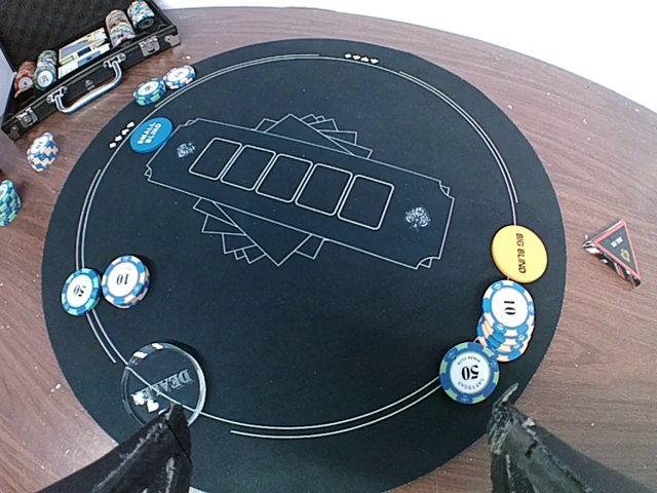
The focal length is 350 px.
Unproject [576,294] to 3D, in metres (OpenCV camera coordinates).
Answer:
(0.195, 0.040, 0.231)

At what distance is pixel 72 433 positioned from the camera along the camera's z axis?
17.9cm

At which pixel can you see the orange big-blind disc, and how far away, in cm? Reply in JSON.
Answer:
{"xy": [518, 254], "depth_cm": 24.2}

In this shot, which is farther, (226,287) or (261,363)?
(226,287)

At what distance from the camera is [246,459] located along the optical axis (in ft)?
0.59

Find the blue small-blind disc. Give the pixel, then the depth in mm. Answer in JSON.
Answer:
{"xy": [150, 135], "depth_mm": 312}

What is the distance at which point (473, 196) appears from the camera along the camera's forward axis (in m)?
0.27

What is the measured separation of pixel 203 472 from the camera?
0.17 m

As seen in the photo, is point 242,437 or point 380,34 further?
point 380,34

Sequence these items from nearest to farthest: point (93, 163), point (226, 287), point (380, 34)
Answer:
1. point (226, 287)
2. point (93, 163)
3. point (380, 34)

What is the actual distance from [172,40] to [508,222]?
0.49 m

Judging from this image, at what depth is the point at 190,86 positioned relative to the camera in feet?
1.17

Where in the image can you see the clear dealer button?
(162, 381)

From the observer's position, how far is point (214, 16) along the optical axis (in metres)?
0.46

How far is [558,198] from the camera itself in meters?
0.28

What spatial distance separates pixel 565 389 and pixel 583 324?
2.19 inches

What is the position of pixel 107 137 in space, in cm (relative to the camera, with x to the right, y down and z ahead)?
(-25.3, -12.0, 32.2)

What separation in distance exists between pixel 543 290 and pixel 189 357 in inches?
10.15

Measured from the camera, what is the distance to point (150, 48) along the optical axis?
0.40 metres

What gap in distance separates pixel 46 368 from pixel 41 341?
0.03 meters
